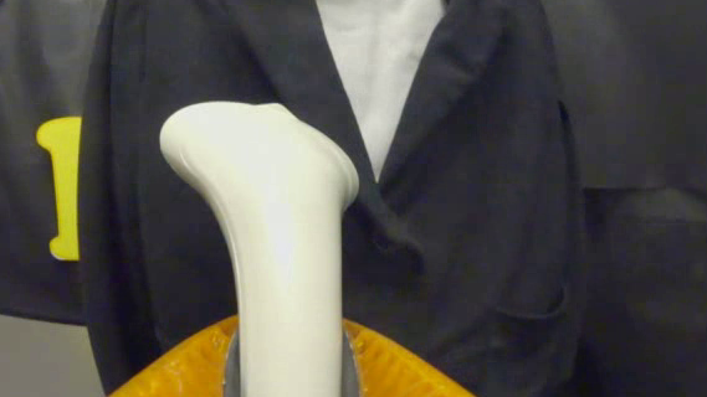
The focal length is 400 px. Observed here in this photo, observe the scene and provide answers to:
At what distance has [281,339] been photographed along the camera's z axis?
0.105 m

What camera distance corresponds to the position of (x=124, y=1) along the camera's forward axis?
236mm

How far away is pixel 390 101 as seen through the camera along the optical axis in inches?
10.63

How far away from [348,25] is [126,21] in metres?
0.171

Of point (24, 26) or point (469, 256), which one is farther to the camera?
point (24, 26)

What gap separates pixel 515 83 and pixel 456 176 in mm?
102

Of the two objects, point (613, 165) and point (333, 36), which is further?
point (613, 165)

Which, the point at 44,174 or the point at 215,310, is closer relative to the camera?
the point at 215,310

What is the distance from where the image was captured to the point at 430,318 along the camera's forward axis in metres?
0.280

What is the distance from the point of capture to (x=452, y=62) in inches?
10.24

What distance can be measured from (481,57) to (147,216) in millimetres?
267

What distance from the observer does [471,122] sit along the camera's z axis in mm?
280

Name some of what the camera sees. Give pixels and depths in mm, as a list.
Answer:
- garment steamer (275, 290): 111 mm
- white shirt (379, 55): 274 mm
- black jacket (153, 221): 242 mm

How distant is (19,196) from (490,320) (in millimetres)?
794

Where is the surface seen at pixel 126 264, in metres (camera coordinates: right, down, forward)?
(-0.169, 0.062, 0.265)

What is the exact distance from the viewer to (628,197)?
0.490 metres

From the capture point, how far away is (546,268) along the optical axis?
0.315 m

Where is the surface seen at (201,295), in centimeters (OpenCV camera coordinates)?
(-9.9, 7.7, 24.8)
